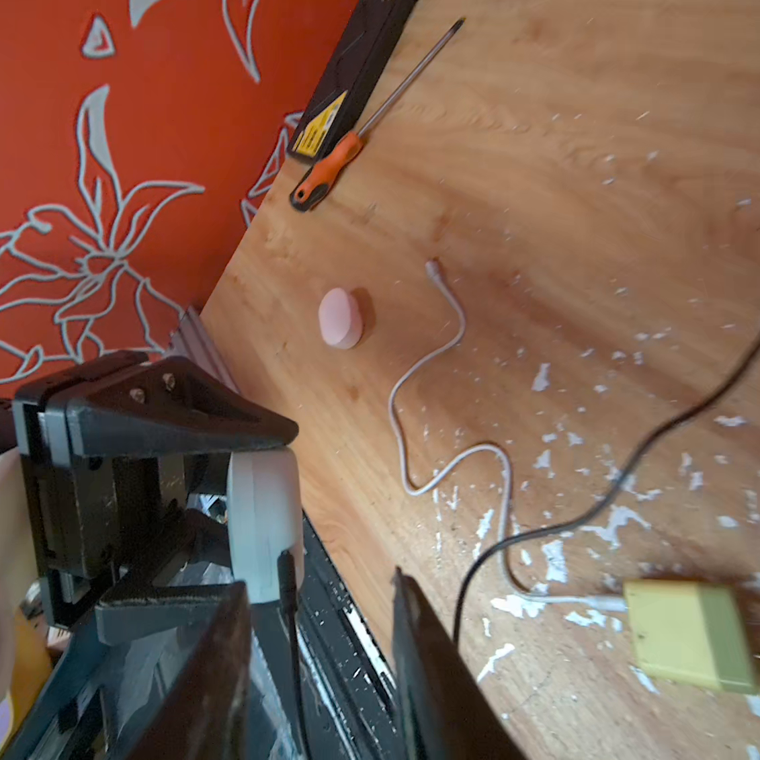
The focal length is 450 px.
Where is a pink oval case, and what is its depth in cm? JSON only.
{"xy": [341, 317], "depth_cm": 44.9}
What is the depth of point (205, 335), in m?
0.687
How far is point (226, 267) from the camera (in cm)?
75.3
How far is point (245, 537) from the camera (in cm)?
15.5
